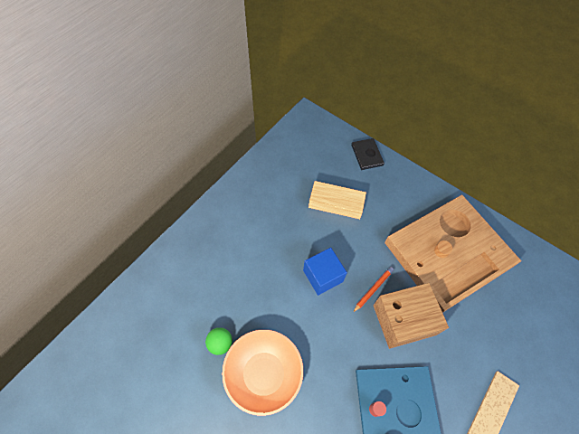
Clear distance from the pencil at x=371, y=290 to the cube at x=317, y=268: 4.0 centimetres
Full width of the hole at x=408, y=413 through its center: 3.6 centimetres
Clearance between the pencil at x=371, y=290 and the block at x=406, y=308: 1.2 centimetres
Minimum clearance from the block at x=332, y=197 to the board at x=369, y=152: 6.3 centimetres
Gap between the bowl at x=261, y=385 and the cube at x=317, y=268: 9.0 centimetres
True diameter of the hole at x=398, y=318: 1.2 centimetres
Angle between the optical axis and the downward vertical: 28 deg
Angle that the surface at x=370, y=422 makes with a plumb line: 90 deg
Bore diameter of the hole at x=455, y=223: 5.3 centimetres
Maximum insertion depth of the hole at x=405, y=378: 0.6 centimetres
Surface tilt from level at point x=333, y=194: 0 deg
